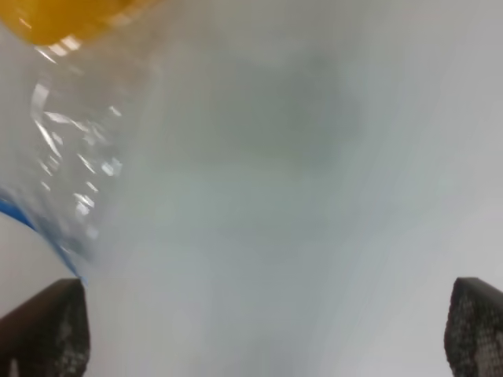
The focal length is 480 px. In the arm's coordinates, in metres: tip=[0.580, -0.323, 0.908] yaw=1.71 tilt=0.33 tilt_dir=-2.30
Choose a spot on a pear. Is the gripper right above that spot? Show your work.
Pear: pixel (71, 16)
Where the gripper would land: (308, 200)
Gap right in the image ≈ -0.136 m
Gap up in the image ≈ 0.104 m
Image right, in the arm's axes = (cos(yaw), sin(yaw)) = (cos(1.71), sin(1.71)) = (-0.139, 0.990)
Image up, in the arm's axes = (-sin(yaw), cos(yaw)) = (-0.990, -0.139)
Move = gap right * image right + gap up * image up = -0.136 * (-0.139, 0.990) + 0.104 * (-0.990, -0.139) = (-0.084, -0.149) m
Target = tip + move = (0.580, -0.323) + (-0.084, -0.149) = (0.496, -0.472) m
Length of the move = sqrt((-0.084)^2 + (-0.149)^2) = 0.171 m
Lined up (within 0.02 m)? 0.171 >= 0.02, so no
